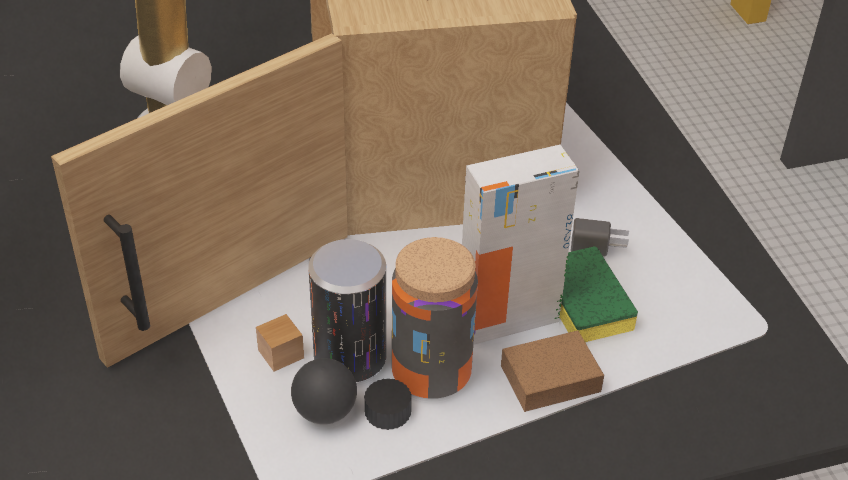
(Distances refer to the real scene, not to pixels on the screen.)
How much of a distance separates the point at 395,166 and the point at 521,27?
18.8cm

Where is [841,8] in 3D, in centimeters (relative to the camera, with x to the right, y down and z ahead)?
(83.6, -46.3, 246.1)

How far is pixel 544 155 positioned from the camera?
1.049 m

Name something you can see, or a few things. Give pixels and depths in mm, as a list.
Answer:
- cap (387, 404): 1059 mm
- box (551, 370): 1085 mm

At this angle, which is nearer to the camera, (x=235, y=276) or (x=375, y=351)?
(x=375, y=351)

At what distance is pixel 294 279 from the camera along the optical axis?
1197mm

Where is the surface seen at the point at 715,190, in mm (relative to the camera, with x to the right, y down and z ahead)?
(311, -53, 1313)

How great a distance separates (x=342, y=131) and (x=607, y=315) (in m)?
0.299

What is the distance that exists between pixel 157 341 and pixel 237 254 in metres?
0.109

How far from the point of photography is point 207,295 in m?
1.144

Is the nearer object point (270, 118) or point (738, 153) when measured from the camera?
point (270, 118)

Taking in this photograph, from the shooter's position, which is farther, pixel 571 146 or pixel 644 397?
pixel 571 146

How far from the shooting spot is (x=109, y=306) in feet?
3.496

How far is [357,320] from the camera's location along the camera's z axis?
1.043 m

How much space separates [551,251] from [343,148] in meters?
0.223

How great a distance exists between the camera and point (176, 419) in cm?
107.1

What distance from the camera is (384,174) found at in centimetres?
119.9

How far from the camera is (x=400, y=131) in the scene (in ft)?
3.825
